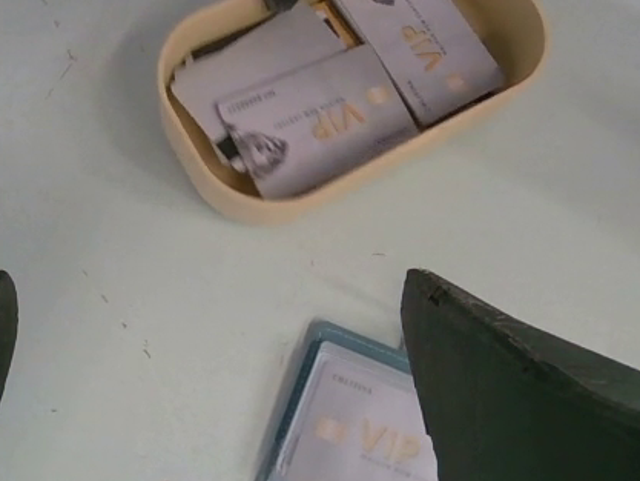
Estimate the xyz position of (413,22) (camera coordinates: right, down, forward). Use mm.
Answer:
(46, -112, 343)

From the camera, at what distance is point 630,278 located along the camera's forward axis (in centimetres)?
35.8

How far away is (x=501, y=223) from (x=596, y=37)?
132 mm

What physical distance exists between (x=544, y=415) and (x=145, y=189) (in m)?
0.251

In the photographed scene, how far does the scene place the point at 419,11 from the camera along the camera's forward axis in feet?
1.135

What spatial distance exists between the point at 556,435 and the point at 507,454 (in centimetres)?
1.6

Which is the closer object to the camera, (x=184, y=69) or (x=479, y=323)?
(x=479, y=323)

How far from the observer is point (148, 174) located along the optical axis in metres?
0.314

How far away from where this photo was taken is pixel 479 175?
354 millimetres

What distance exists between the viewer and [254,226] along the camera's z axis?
31.9cm

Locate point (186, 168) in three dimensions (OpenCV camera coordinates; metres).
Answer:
(-0.063, -0.034, 0.304)

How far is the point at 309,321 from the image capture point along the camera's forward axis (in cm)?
31.4

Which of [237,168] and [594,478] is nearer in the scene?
[594,478]

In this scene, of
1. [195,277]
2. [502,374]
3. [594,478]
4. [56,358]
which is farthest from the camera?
[195,277]

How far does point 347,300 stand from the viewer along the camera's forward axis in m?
0.320

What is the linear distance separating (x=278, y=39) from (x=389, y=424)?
0.187 metres

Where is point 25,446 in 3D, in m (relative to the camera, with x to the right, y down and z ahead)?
(-0.126, 0.089, 0.271)

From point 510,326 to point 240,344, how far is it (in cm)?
20.5

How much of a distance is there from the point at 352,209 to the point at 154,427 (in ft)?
0.458

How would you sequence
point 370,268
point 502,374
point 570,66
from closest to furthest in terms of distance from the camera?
point 502,374
point 370,268
point 570,66

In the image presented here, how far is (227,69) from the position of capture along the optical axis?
0.312 meters

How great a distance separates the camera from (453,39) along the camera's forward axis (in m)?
0.347

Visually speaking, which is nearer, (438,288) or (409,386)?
(438,288)
